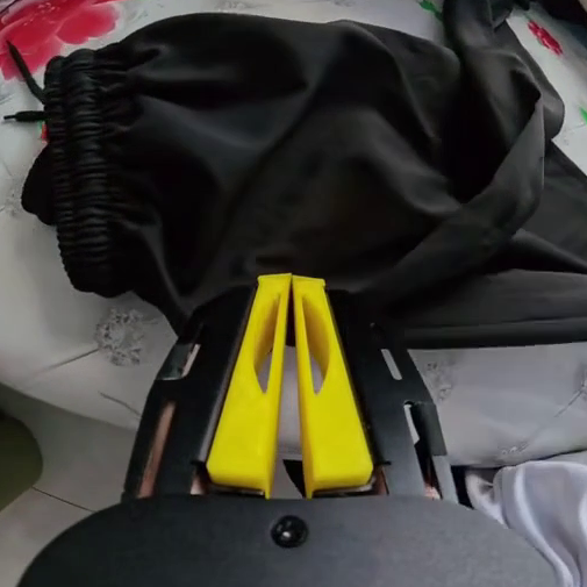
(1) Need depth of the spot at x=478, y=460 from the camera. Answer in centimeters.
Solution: 20.7 cm.
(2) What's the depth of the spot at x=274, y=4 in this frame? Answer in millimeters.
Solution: 227 mm.
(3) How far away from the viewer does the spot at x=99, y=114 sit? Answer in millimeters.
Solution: 138 mm.
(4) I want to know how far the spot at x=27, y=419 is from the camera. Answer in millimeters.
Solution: 795 mm.
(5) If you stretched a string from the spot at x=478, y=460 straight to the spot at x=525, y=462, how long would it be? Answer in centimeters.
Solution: 5.5 cm.
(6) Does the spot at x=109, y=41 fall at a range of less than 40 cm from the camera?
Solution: Yes.
